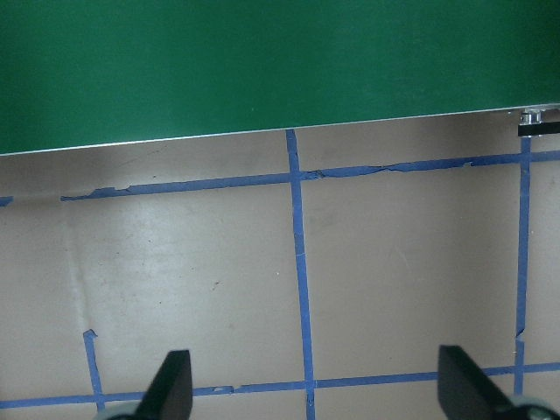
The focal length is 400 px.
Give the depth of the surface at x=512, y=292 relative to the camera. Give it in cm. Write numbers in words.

forty-five centimetres

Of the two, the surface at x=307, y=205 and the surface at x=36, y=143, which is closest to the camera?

the surface at x=36, y=143

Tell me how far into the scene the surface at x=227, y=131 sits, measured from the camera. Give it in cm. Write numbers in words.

thirty-five centimetres

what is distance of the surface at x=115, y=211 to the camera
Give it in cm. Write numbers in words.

forty-four centimetres

